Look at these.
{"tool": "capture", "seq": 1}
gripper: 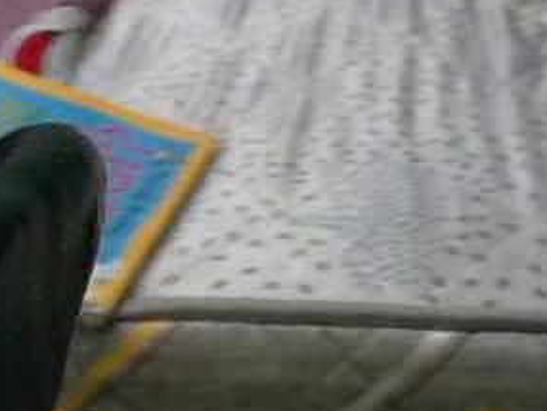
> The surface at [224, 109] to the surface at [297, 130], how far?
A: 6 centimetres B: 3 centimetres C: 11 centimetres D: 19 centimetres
A
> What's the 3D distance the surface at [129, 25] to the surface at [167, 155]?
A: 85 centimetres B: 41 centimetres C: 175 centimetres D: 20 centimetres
D
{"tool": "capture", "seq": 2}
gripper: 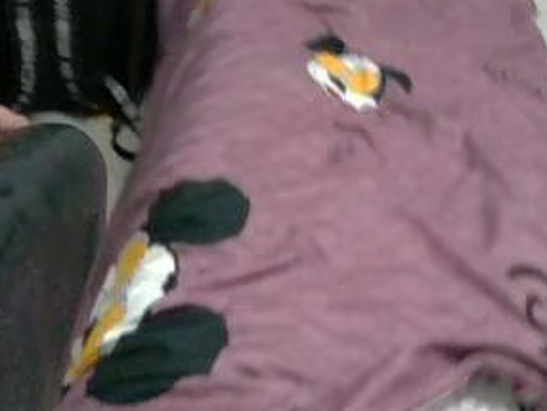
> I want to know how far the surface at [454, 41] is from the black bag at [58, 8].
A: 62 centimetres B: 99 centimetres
A
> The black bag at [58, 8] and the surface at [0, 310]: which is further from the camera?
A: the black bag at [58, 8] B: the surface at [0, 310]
A
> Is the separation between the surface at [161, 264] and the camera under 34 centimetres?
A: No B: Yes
A
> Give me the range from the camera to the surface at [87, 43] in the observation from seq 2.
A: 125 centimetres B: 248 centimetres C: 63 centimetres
A
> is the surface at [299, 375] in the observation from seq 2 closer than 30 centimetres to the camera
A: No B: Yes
A
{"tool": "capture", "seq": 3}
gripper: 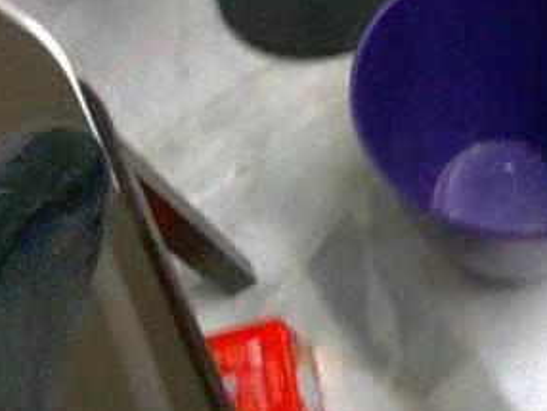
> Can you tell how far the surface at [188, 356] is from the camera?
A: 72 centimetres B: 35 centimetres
B
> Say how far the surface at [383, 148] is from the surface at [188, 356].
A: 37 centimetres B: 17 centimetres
A
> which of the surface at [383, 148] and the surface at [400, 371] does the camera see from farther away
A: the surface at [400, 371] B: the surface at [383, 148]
A
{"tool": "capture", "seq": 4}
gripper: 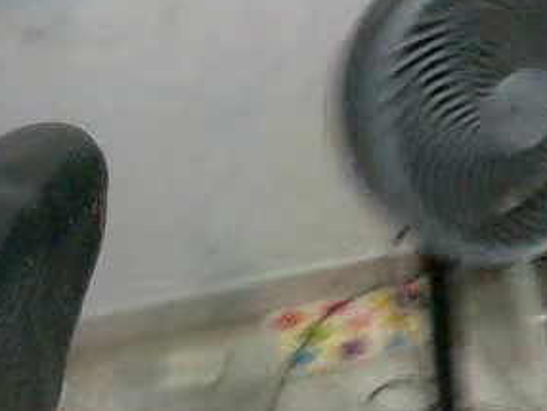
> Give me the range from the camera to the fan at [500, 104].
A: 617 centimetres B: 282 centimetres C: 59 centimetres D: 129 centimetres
C
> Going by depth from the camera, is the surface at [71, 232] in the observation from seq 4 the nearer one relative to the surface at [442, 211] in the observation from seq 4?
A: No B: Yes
B
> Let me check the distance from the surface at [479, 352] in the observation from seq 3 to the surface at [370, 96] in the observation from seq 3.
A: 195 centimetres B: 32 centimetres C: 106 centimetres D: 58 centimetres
B
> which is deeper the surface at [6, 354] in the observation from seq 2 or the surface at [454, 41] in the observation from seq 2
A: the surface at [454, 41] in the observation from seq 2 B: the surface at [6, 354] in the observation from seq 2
A
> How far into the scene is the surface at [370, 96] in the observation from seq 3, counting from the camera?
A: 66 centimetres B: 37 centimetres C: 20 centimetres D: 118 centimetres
A
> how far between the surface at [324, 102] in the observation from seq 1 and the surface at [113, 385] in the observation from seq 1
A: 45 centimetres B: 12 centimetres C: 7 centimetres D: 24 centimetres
D
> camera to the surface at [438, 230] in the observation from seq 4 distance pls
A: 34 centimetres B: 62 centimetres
B
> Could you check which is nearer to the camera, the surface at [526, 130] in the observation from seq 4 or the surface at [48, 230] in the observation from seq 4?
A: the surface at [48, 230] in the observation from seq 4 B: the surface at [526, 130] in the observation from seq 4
A
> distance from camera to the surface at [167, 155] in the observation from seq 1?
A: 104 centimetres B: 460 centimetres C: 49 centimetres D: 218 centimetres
C
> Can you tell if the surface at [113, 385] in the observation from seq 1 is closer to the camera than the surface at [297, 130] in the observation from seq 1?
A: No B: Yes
B
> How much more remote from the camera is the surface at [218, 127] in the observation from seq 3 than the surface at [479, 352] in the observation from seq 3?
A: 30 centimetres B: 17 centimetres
B
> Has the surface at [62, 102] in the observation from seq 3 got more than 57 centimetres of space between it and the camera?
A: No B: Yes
A
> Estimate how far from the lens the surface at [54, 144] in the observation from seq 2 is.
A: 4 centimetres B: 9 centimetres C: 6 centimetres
B
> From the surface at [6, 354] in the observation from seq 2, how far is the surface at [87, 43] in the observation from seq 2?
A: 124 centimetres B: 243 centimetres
A
